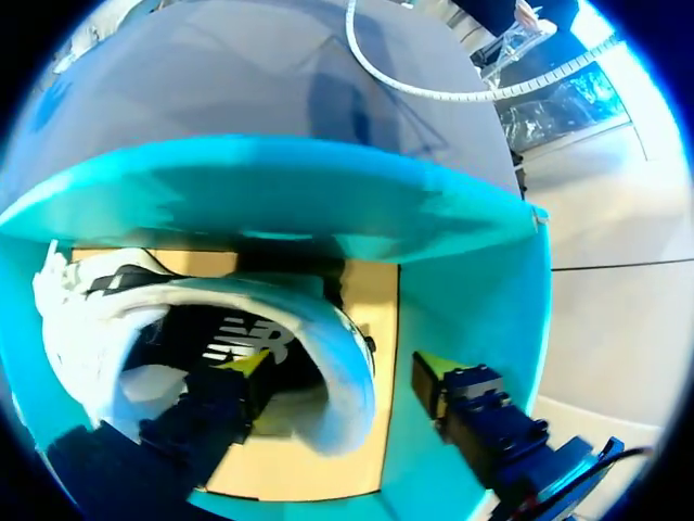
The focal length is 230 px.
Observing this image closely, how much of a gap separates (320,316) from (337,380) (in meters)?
0.03

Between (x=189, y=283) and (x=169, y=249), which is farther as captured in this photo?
(x=169, y=249)

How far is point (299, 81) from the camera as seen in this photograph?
0.19 metres

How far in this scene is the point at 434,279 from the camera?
14.8cm

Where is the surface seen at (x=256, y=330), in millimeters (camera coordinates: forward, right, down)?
(125, -53, 39)

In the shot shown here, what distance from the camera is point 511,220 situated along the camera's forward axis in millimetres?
69

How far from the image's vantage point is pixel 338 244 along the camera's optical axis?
0.13m

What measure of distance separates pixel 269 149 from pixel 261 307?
0.06 metres

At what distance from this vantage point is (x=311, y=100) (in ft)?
0.63

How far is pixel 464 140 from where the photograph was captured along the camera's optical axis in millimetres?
244

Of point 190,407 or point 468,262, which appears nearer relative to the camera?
point 190,407

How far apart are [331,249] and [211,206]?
0.09m

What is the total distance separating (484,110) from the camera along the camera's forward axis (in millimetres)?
270

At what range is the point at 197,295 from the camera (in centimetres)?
7.7

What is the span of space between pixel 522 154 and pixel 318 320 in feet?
6.90

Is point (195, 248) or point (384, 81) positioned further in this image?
point (384, 81)

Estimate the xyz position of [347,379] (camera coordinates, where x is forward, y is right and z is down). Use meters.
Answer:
(0.066, 0.001, 0.036)
